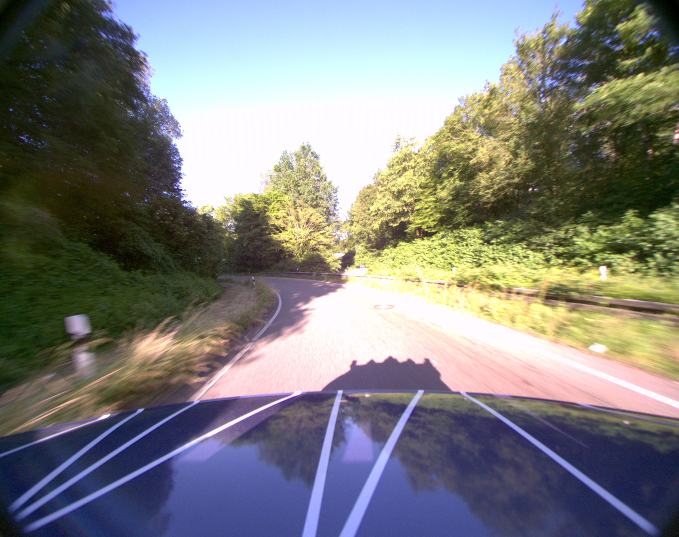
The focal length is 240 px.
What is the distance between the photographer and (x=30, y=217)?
6.55 m

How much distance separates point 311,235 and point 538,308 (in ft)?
130

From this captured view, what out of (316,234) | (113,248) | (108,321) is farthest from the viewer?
(316,234)

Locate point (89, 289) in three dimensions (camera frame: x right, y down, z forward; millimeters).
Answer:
(-7267, 537, 6887)

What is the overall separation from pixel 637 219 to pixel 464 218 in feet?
67.5

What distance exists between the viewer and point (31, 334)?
185 inches

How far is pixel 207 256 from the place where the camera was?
18526mm

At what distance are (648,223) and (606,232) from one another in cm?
271

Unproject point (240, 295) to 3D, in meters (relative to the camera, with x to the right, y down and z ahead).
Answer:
(-7.01, 1.71, 16.58)

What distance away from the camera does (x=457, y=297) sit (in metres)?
8.23

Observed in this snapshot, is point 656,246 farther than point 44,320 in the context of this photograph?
Yes

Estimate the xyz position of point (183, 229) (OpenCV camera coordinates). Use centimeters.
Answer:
(-1160, -310, 1760)

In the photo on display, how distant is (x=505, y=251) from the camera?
20289 mm

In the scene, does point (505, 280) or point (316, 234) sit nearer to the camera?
point (505, 280)

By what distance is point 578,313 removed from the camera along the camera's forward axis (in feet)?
15.6

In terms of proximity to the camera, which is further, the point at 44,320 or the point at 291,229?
the point at 291,229

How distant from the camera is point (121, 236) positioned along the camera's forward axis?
13.5 m

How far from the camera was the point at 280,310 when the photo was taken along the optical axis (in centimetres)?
998

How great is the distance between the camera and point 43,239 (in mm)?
7430

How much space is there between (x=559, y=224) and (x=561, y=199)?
2203 mm

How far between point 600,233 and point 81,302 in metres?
25.9

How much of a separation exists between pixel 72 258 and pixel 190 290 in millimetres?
3780

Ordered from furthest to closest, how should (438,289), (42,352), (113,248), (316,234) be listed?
(316,234) → (113,248) → (438,289) → (42,352)
